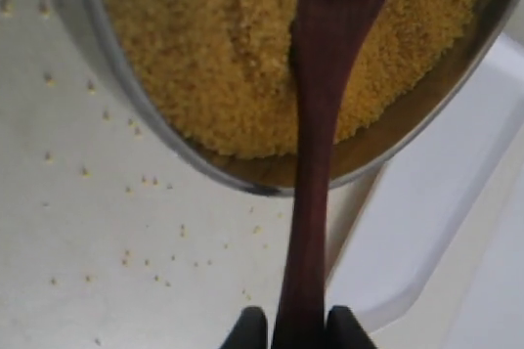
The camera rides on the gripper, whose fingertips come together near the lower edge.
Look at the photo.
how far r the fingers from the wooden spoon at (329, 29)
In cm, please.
7.5
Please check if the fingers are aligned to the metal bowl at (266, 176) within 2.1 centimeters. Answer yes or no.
no
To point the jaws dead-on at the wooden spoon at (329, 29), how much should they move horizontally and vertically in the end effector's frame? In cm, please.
right: 0.8 and up: 7.3
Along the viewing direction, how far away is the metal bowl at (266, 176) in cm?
11.6
